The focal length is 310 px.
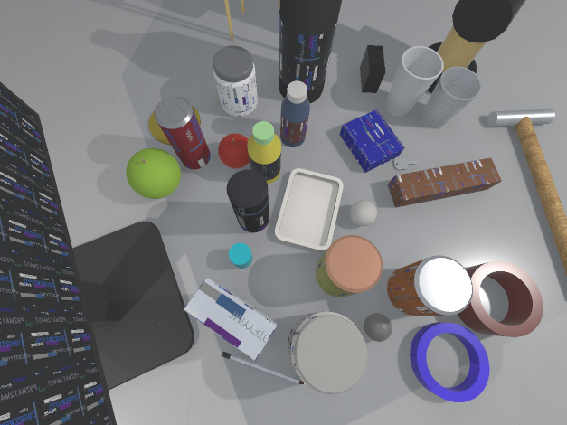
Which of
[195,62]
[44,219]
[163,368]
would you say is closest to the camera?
[44,219]

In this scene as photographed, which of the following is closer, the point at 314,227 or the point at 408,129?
the point at 314,227

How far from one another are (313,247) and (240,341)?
0.220 metres

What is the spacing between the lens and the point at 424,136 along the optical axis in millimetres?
584

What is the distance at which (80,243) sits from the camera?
1.653 ft

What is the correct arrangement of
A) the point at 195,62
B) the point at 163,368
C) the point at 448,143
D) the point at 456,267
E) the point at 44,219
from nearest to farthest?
the point at 44,219
the point at 456,267
the point at 163,368
the point at 448,143
the point at 195,62

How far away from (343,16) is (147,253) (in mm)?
623

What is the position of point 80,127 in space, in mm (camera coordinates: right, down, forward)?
(-373, -155, 571)

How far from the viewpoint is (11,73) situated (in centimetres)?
60.5

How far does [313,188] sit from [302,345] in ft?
0.893

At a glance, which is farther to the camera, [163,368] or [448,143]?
[448,143]

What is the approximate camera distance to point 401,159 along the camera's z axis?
0.563m

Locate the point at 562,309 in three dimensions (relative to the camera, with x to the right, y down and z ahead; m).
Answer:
(0.439, 0.153, 0.490)

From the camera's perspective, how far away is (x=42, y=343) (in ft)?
0.919

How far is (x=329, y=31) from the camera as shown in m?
0.457

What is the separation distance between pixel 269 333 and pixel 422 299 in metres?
0.200

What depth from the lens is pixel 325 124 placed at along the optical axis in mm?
586

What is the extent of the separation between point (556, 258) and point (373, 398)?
0.383 metres

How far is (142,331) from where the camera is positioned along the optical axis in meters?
0.455

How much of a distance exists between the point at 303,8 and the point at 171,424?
591 mm

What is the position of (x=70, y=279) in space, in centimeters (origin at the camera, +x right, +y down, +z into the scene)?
(-24.7, 7.8, 36.2)

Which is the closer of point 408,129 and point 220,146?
point 220,146

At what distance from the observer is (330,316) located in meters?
0.362
